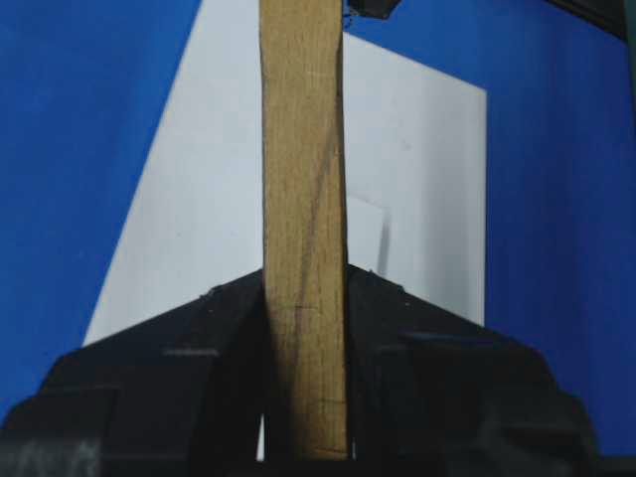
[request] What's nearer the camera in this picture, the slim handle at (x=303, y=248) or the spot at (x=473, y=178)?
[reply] Pretty sure it's the slim handle at (x=303, y=248).
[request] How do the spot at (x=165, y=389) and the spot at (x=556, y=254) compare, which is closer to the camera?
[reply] The nearer one is the spot at (x=165, y=389).
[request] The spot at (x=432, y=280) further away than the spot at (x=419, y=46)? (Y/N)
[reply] N
